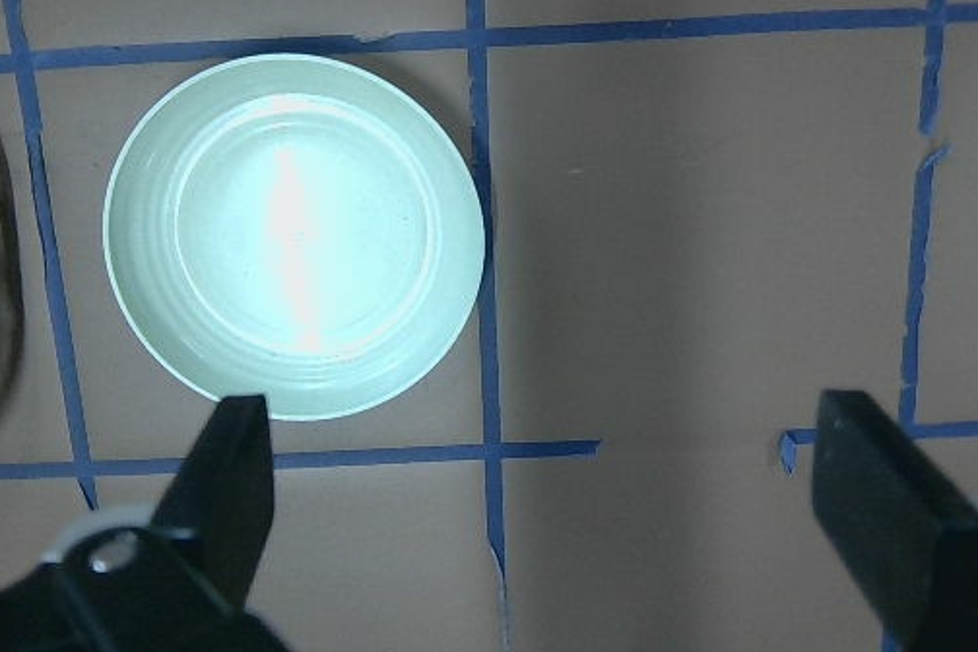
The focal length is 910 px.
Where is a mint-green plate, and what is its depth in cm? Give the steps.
Location: (293, 237)
Endpoints: (110, 178), (475, 292)
Span in the image = sqrt((475 - 110)**2 + (292 - 178)**2) = 382 px
Actual span ~ 19.8 cm
Distance = focal length * actual span / span in the image = 910 * 19.8 / 382 = 47.2 cm
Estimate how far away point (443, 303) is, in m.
0.490
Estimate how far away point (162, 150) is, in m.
0.470
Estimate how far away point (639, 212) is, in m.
0.495
